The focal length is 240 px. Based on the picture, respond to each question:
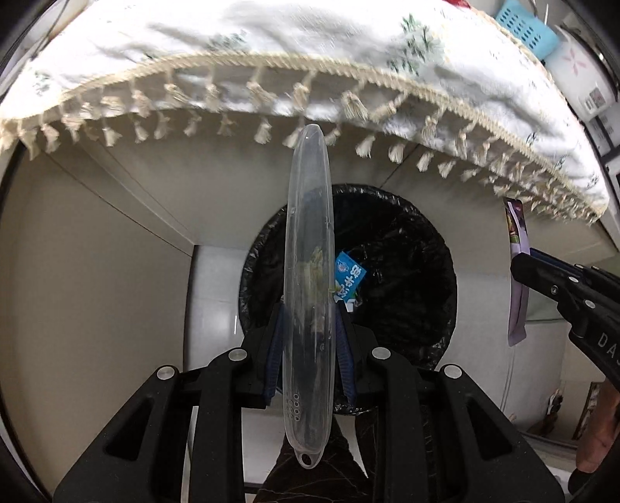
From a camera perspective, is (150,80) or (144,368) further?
(144,368)

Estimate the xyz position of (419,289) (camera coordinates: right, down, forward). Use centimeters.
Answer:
(17.1, 5.5, 33.7)

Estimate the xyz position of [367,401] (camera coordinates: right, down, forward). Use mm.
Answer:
(19, 47, 64)

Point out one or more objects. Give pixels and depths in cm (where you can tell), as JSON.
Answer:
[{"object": "black bag", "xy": [407, 271], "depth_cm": 35.7}, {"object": "blue packet", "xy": [348, 280]}, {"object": "clear plastic toothbrush case", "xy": [309, 271]}]

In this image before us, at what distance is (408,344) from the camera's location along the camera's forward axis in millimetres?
305

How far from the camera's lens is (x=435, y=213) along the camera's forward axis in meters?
0.357

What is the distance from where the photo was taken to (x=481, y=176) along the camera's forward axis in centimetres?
20.1

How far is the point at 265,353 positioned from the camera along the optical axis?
0.081 m

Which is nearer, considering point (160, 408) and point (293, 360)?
point (160, 408)

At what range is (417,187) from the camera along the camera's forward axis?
289 mm

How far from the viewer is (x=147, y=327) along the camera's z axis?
18.35 inches

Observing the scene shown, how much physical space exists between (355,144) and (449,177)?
147mm

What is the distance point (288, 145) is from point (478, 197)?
28.1cm

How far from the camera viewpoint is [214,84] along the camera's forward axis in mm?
117

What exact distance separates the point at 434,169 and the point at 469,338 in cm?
109.6

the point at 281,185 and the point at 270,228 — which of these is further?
the point at 281,185

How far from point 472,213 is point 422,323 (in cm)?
20.6

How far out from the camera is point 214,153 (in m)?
0.246
